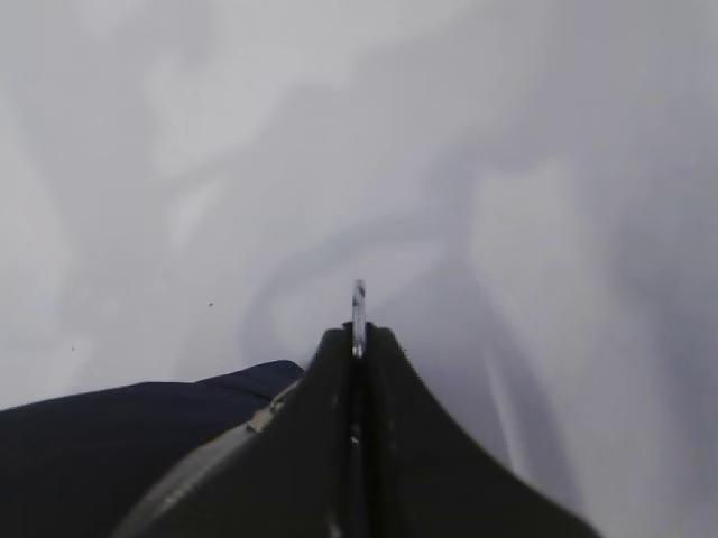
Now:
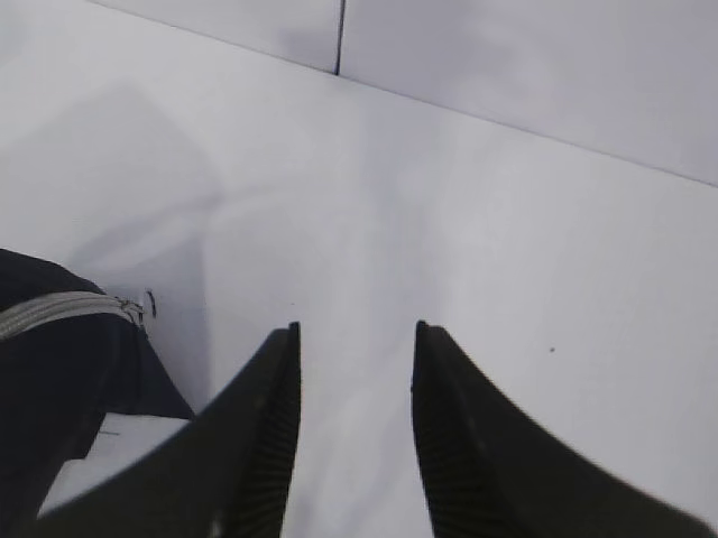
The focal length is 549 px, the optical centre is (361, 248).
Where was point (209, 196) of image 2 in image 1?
[442, 190]
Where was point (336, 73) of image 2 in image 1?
out of view
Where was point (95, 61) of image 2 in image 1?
[271, 36]
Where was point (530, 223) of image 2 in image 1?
out of view
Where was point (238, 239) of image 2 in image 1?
[495, 249]
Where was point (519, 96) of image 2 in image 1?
out of view
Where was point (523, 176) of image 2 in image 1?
out of view
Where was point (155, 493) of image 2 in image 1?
on the gripper
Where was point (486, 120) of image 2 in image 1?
out of view
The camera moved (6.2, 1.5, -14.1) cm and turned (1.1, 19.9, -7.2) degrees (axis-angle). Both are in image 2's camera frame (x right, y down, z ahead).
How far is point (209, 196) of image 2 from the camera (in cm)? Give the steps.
In image 1: (442, 190)
Lens distortion: small
Corrected for the turn = (442, 190) rotated by (-1.1, -19.9, 7.2) degrees = (256, 199)
Disparity in x = 256 - 209 = 47 px
Pixels from centre = 256 - 361 = -105 px
Depth = (focal length · move right - pixels from centre · move ahead) / disparity = (549 · 6.2 - (-105) · (-14.1)) / 47 = (3403.8 - 1480.5) / 47 = 1923.3 / 47 = 40.9 cm
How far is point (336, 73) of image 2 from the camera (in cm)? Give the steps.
In image 1: out of view, so can't triangulate
Depth ≈ 45.1 cm
